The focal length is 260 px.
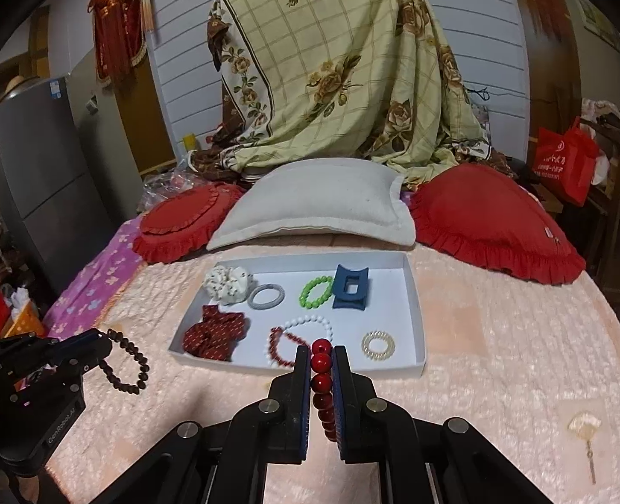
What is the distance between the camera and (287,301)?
1.313 ft

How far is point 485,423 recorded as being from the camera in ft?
0.617

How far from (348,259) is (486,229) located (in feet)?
0.861

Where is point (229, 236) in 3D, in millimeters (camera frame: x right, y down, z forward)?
(-172, -36, 544)

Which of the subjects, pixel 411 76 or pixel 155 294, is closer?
pixel 155 294

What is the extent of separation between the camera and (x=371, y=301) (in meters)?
0.371

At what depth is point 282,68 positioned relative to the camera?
0.855 m

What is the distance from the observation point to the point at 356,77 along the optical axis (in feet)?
2.520

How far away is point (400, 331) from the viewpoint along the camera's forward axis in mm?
318

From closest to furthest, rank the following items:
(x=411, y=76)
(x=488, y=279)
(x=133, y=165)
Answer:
(x=488, y=279)
(x=411, y=76)
(x=133, y=165)

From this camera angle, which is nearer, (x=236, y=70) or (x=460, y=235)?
(x=460, y=235)

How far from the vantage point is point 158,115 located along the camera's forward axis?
112.7 cm

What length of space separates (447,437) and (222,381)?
310mm

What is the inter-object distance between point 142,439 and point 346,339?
31.4cm

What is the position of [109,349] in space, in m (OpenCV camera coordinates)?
(-0.174, 0.076, 0.165)

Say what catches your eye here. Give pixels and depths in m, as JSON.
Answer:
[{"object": "cushion", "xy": [492, 214], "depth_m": 0.401}, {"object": "bed", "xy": [504, 369], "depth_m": 0.233}, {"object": "pillow", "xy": [313, 202], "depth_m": 0.485}, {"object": "tray", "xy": [415, 322], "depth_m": 0.314}]

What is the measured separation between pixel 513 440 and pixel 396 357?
0.181m

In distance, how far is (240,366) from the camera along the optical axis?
294mm
